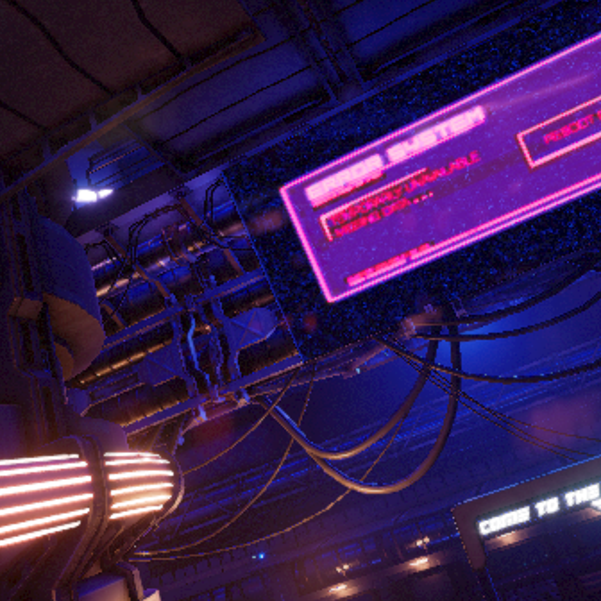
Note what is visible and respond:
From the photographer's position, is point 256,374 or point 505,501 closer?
point 505,501

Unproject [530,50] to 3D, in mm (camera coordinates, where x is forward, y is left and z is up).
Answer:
(10192, -4332, 4692)

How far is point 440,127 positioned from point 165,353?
25.6 feet

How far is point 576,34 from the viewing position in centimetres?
994

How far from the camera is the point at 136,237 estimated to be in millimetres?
13711

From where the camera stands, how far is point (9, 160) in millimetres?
6553

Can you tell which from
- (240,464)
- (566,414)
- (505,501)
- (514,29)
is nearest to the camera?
(505,501)

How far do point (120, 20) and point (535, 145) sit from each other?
7.92m

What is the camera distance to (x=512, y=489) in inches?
362

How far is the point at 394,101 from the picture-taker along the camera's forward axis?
36.0 ft

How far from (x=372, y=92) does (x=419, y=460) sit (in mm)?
26779

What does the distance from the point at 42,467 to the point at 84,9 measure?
419cm

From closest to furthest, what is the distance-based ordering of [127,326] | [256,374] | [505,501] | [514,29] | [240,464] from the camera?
[505,501] → [514,29] → [256,374] → [127,326] → [240,464]

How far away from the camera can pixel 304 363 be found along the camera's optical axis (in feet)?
43.0

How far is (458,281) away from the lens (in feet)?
36.1

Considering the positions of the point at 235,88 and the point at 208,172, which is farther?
the point at 208,172

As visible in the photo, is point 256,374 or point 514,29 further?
point 256,374

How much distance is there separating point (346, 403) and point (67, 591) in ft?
134

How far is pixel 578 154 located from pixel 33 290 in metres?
9.28

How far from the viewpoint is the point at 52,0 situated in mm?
4949

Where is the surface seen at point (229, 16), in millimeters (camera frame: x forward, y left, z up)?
(5518, 660, 2753)

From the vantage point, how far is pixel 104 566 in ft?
24.9

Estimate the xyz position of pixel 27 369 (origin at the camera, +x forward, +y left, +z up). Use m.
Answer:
(6.92, 3.08, -0.77)
